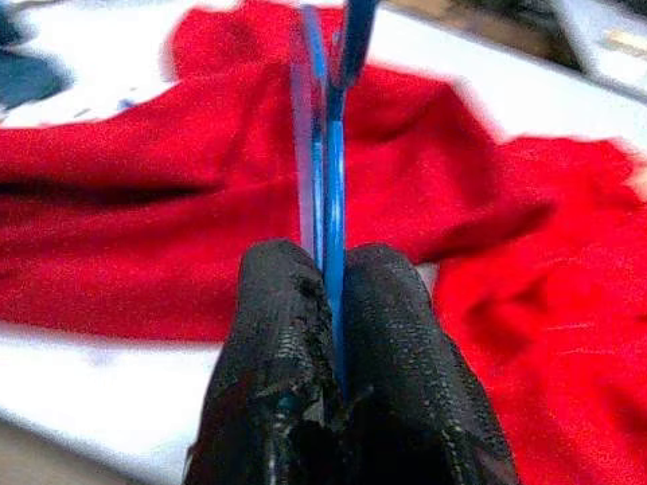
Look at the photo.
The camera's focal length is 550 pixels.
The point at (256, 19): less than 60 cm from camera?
Yes
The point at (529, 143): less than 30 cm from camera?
No
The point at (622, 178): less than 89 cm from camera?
Yes
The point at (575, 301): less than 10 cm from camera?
No
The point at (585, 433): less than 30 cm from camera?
Yes
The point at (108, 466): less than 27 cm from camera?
Yes
